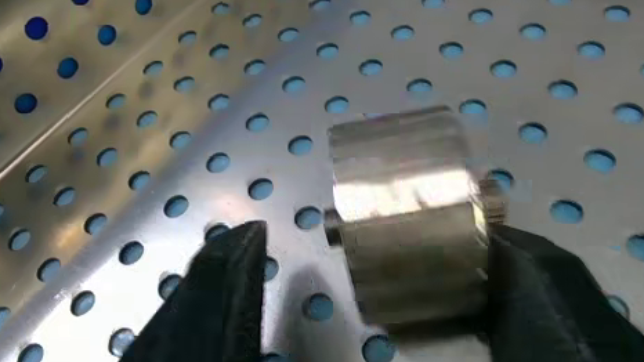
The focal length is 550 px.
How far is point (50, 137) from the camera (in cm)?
15.7
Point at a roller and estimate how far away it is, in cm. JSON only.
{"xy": [406, 213], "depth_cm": 8.9}
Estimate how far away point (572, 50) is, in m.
0.14
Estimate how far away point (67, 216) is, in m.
0.14
